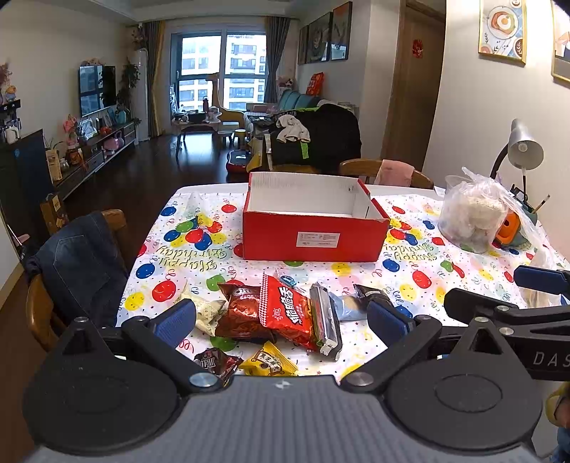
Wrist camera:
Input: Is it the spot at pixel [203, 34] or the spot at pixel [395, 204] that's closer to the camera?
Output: The spot at pixel [395, 204]
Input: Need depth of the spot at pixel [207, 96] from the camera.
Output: 4.40 m
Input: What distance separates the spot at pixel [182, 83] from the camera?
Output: 4.24 m
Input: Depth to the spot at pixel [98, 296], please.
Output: 0.53 m
